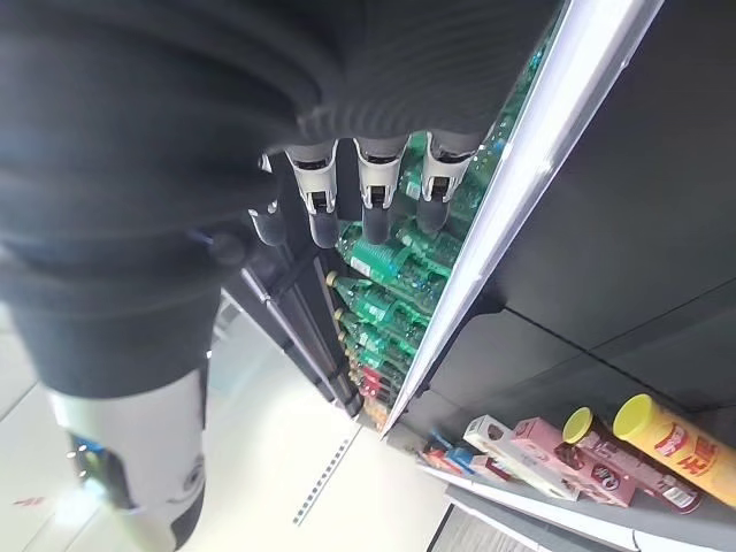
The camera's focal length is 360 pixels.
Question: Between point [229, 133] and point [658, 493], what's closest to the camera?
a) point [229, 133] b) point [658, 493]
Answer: a

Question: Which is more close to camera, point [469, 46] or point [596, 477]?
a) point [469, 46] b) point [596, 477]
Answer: a

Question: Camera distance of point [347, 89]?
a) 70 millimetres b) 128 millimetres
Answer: a

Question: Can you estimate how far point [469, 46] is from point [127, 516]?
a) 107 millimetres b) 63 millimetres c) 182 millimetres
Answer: a

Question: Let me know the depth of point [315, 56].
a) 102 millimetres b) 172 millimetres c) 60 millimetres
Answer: c

